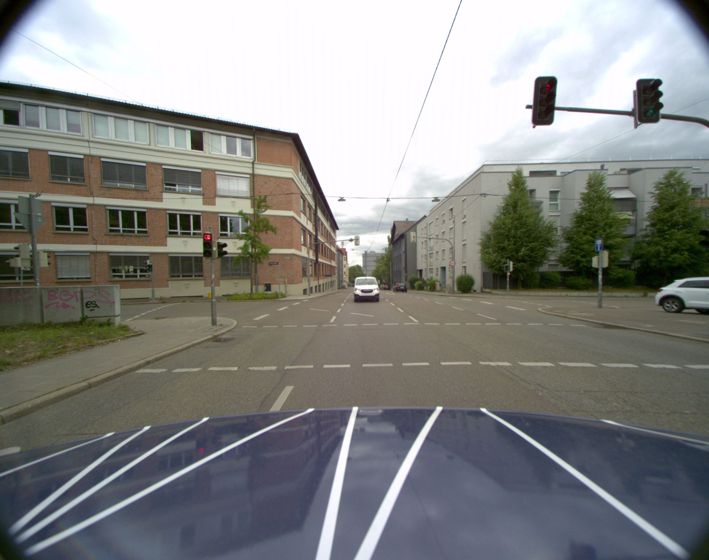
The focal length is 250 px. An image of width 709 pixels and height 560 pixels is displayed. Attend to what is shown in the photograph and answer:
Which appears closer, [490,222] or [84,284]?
[84,284]

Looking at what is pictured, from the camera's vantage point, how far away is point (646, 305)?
1616cm

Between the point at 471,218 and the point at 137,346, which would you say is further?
the point at 471,218

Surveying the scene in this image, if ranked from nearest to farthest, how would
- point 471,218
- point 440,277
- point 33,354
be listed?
1. point 33,354
2. point 471,218
3. point 440,277

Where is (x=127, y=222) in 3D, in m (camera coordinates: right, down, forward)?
(-22.29, -5.87, 24.26)

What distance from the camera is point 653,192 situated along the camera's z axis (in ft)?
85.0

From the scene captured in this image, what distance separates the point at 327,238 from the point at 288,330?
44013mm

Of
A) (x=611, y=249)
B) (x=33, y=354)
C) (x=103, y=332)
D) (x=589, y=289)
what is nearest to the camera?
(x=33, y=354)

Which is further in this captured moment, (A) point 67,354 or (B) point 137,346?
(B) point 137,346

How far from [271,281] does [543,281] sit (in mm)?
26650

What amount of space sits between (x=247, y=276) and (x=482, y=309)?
64.7ft

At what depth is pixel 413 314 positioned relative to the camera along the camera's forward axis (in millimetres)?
11666

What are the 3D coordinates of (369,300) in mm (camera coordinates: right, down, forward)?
(1052, 1415, 19575)

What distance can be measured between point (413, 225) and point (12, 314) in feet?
211

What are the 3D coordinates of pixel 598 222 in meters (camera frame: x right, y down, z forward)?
(21.45, -5.34, 22.00)

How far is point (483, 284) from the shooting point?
87.2ft

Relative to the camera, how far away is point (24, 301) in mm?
7157

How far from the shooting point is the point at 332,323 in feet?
31.7

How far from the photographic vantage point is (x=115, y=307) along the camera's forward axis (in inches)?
315

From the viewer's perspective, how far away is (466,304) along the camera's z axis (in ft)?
54.7

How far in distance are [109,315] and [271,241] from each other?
1677 cm

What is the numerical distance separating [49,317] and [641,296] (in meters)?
37.2

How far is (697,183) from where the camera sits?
89.4 feet
